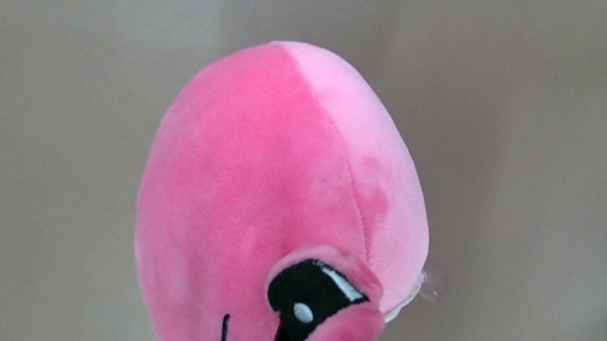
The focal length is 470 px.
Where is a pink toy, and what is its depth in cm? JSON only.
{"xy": [281, 189], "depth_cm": 15.6}
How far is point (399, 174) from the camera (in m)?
0.182
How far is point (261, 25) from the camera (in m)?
0.412
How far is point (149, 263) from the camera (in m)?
0.169
